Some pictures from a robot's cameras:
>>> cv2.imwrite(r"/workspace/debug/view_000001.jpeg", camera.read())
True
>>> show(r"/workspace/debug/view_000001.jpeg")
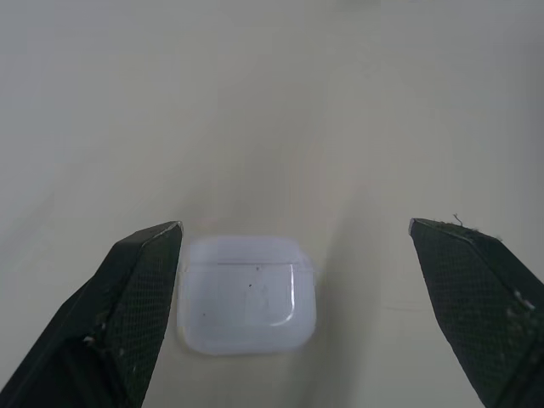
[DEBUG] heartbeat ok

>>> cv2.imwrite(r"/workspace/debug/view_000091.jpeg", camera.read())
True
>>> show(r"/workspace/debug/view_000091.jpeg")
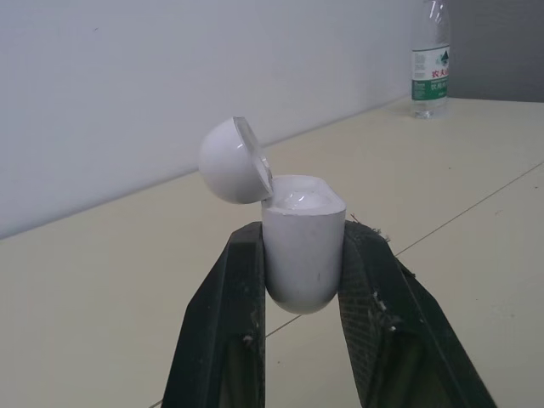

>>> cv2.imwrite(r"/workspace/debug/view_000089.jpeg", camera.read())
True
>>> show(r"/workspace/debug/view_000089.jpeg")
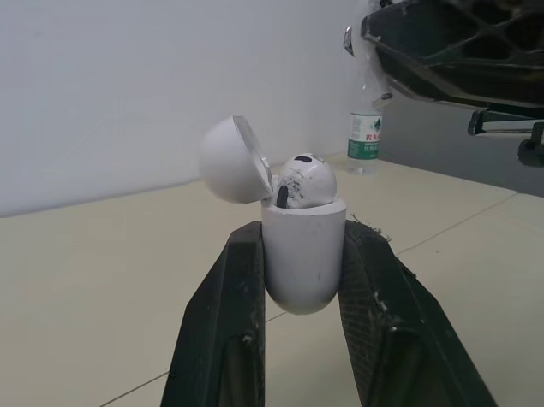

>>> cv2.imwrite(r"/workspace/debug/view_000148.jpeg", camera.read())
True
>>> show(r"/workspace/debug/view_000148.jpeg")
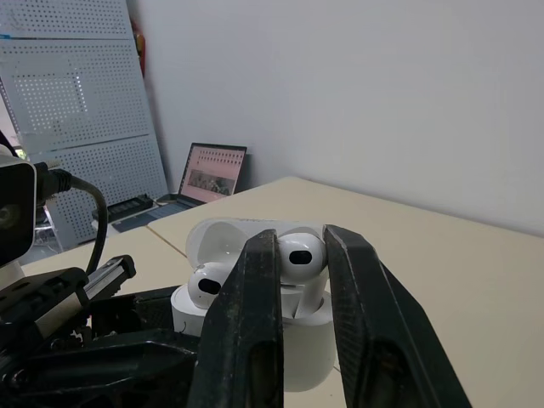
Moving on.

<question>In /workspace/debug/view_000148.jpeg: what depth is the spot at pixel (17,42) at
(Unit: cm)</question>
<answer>101.4</answer>
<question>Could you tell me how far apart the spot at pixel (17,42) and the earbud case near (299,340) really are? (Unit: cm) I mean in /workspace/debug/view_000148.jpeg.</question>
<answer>133.3</answer>
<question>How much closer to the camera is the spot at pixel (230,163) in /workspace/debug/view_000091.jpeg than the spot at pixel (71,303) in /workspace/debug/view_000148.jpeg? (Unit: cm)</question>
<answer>5.8</answer>
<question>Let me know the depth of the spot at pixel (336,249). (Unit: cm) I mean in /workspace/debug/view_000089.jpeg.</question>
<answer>8.1</answer>
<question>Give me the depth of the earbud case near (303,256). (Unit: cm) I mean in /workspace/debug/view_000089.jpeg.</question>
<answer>7.8</answer>
